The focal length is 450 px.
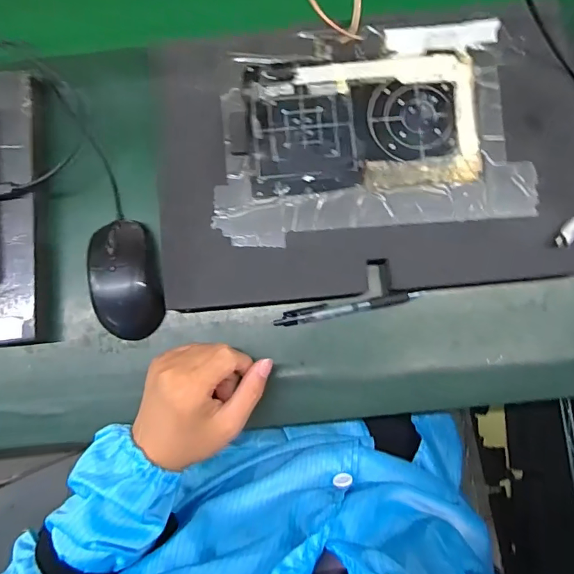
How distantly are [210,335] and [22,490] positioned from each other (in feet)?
1.365

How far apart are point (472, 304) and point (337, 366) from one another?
0.457 feet

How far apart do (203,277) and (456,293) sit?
23.6 cm

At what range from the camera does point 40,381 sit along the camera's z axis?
424 mm

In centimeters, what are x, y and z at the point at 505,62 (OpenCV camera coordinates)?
(20.3, -20.9, 41.8)

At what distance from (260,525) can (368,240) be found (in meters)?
0.271

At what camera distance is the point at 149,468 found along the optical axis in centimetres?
35.9

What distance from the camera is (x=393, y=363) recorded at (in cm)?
42.8

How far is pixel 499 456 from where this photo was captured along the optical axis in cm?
86.9

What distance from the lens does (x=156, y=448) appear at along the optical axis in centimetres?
36.1

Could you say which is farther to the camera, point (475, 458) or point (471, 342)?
point (475, 458)

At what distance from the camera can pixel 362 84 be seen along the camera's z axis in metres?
0.422

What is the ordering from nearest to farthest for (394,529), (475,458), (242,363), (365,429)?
(242,363) → (394,529) → (365,429) → (475,458)

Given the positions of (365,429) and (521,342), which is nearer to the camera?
(521,342)

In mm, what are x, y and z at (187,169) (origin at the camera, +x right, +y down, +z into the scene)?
(-91, -108, 413)

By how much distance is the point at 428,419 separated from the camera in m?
0.599

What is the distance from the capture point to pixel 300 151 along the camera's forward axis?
417mm

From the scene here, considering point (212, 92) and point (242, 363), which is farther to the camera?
point (212, 92)

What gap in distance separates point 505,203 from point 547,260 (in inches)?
2.61

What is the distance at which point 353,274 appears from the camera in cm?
40.9

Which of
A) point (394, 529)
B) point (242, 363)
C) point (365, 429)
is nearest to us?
point (242, 363)

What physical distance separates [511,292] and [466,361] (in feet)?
0.252

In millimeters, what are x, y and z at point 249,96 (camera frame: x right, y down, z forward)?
(-35, -178, 421)
